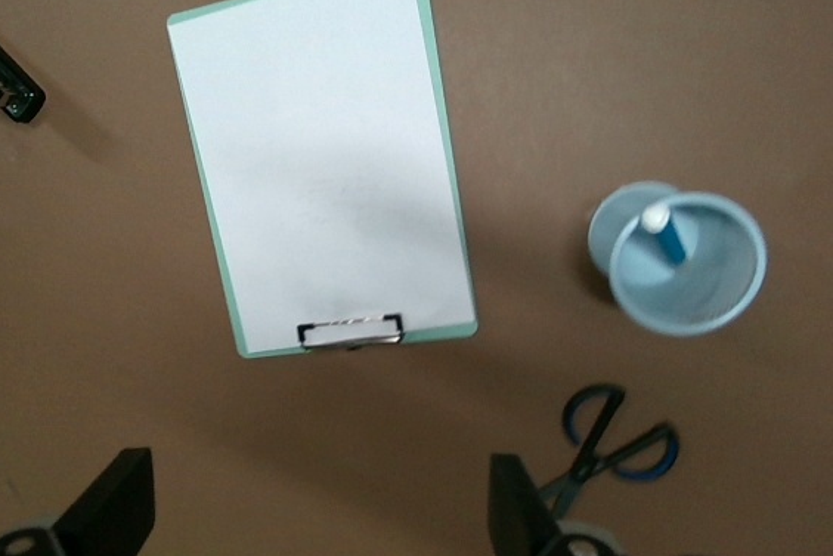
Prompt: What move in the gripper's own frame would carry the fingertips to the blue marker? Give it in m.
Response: 0.185 metres right, 0.061 metres up, 0.176 metres forward

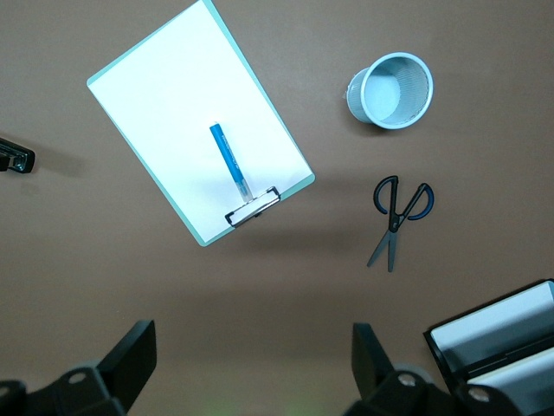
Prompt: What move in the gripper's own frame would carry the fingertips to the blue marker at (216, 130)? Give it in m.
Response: 0.079 metres left, 0.138 metres up, 0.356 metres forward

